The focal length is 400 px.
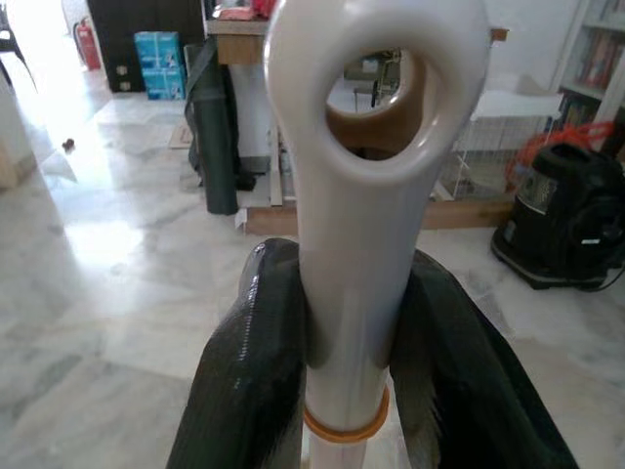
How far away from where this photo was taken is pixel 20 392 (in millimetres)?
892

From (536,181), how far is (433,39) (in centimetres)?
132.8

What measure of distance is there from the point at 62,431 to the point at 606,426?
1158 millimetres

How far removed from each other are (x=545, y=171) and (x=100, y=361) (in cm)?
132.6

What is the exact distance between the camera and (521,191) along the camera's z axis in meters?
1.271

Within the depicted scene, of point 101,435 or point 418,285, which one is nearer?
point 418,285

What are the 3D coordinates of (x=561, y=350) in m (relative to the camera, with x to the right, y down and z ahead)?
(0.629, 0.303, 1.023)

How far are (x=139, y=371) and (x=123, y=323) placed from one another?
0.178m

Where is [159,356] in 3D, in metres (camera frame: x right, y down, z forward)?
(-0.388, 0.304, 0.977)

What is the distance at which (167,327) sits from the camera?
1.054 m

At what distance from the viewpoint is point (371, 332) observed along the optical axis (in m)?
0.077

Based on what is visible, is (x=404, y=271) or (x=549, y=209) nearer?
(x=404, y=271)

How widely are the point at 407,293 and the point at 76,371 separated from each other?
1.085 m

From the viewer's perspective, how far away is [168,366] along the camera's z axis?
37.56 inches

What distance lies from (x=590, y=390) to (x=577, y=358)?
3.74 inches

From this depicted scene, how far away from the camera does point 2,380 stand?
91.4 cm

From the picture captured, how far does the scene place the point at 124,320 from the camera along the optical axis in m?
1.069

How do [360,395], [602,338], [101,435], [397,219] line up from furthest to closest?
[602,338], [101,435], [360,395], [397,219]

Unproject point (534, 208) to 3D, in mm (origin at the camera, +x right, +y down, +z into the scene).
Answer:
(665, -73, 1214)

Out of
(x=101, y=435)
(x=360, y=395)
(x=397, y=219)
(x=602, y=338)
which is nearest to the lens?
(x=397, y=219)

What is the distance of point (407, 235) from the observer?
0.069 metres

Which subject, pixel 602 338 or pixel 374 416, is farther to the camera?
pixel 602 338

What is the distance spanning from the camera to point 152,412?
864 mm
